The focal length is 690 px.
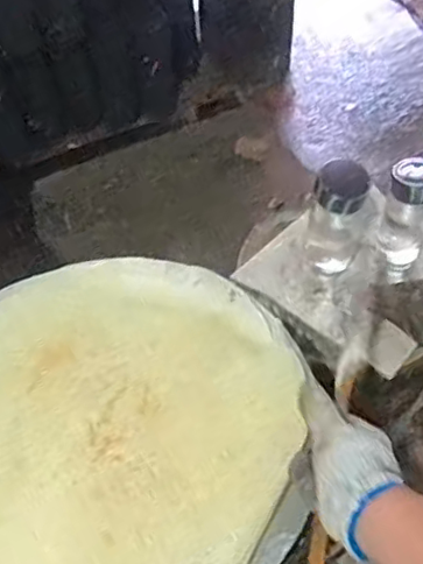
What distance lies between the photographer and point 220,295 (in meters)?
0.735

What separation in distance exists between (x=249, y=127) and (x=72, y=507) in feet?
5.577

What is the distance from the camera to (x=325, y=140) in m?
2.081

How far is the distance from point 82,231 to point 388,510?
1.625 m

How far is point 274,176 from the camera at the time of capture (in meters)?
2.075

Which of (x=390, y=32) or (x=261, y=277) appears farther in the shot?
(x=390, y=32)

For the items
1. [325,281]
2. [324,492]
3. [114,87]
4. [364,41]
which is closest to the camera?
[324,492]

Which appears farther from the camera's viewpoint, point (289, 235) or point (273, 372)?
point (289, 235)

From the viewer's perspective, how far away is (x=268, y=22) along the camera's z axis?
2.138 m

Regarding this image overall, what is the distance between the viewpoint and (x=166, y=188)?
2046 millimetres

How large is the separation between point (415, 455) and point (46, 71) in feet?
4.163

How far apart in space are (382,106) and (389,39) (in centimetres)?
32.4

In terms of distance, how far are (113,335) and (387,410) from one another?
25.66 inches

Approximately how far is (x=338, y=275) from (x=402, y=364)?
0.175 m

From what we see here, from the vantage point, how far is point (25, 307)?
73.8 centimetres

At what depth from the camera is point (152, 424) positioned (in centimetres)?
65.5

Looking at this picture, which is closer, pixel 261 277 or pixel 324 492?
pixel 324 492

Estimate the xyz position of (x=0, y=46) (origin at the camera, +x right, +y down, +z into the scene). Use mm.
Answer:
(-493, -550, 1684)

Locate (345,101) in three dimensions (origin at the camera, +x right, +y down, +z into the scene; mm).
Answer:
(417, -555, 2176)

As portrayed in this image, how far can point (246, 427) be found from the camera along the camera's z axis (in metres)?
0.645

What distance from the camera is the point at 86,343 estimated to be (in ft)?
2.333

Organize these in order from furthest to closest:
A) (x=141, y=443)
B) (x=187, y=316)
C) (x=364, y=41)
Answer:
(x=364, y=41) > (x=187, y=316) > (x=141, y=443)

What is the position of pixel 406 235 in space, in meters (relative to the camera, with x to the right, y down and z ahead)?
(0.328, -0.076, 1.164)
